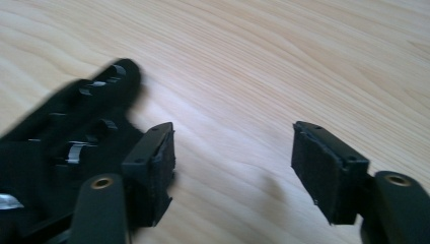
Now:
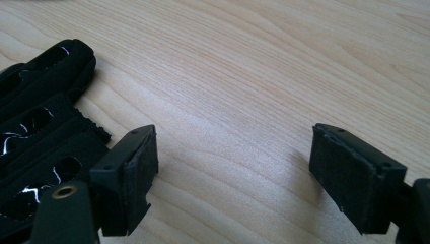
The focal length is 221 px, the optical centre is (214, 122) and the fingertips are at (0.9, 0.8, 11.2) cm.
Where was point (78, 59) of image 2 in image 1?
[130, 76]
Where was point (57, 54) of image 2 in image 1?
[113, 71]
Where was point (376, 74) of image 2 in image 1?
[390, 97]
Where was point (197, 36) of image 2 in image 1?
[229, 56]
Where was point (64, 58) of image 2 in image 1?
[118, 75]
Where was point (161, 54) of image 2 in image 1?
[198, 72]
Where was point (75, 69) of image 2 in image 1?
[127, 85]
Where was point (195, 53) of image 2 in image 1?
[228, 72]
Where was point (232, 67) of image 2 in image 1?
[262, 86]
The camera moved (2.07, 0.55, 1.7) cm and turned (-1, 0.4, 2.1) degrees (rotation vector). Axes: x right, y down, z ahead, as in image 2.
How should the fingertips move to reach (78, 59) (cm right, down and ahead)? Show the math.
Same point in image 1: (130, 76)
Lens distortion: small
Without the rotation = (130, 76) rotated by (1, -0.4, -2.1) degrees = (126, 75)
Parallax in x = 126 - 78 = 48 px
Pixels from centre = 126 - 214 = -88 px
Depth = (focal length * move right - pixels from centre * move ahead) / parallax = (221 * 2.07 - (-88) * 1.7) / 48 = (457.47 - (-149.6)) / 48 = 607.07 / 48 = 12.6 cm
Right of the camera = (x - centre x) * depth / focal length = (78 - 214) * 12.6 / 221 = -7.8 cm
Down from the camera = (y - centre y) * depth / focal length = (59 - 122) * 12.6 / 221 = -3.6 cm
From the fingertips = (right, down, depth) - fingertips = (-7.8, -3.6, 12.6) - (0.9, 0.8, 11.2) = (-8.7, -4.4, 1.4) cm
Between the fingers? no
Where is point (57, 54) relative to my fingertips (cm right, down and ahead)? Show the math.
Same point in image 1: (113, 71)
Lens distortion: small
Without the rotation = (113, 71) rotated by (1, -0.4, -2.1) degrees = (109, 71)
Parallax in x = 109 - 57 = 52 px
Pixels from centre = 109 - 214 = -105 px
Depth = (focal length * move right - pixels from centre * move ahead) / parallax = (221 * 2.07 - (-105) * 1.7) / 52 = (457.47 - (-178.5)) / 52 = 635.97 / 52 = 12.2 cm
Right of the camera = (x - centre x) * depth / focal length = (57 - 214) * 12.2 / 221 = -8.7 cm
Down from the camera = (y - centre y) * depth / focal length = (54 - 122) * 12.2 / 221 = -3.8 cm
From the fingertips = (right, down, depth) - fingertips = (-8.7, -3.8, 12.2) - (0.9, 0.8, 11.2) = (-9.6, -4.6, 1.0) cm
Between the fingers? no
